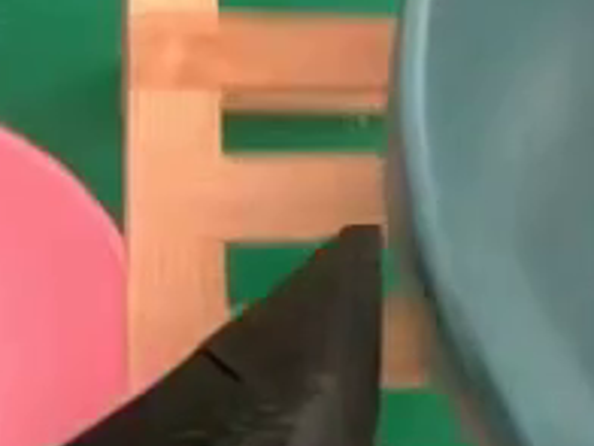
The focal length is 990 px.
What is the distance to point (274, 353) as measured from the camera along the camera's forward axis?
77 millimetres

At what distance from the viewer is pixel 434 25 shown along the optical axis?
128 millimetres

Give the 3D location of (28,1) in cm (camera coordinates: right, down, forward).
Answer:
(-9.3, -7.9, 36.0)

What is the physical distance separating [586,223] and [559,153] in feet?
0.043

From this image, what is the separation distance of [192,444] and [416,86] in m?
0.062

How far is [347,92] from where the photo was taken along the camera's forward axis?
7.51 inches

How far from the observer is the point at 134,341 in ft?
0.569

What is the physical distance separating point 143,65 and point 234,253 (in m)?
0.038

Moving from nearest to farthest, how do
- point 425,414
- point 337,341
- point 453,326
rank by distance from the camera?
point 337,341 → point 453,326 → point 425,414

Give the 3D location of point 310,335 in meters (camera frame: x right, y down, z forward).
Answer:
(0.001, 0.009, 0.080)

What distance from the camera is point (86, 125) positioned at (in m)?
0.354

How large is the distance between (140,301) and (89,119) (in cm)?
19.2

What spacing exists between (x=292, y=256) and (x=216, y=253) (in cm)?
1.6

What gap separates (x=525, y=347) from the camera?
15.4 centimetres

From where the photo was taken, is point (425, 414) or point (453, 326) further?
point (425, 414)

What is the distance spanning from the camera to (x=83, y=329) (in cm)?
28.7

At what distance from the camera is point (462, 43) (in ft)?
0.481

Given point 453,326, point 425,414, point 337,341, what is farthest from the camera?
point 425,414

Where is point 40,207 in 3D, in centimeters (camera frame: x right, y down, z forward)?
(-6.7, -0.5, 27.9)

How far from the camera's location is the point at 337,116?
0.192 m

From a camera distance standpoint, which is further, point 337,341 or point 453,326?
point 453,326

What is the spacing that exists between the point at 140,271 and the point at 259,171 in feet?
0.088
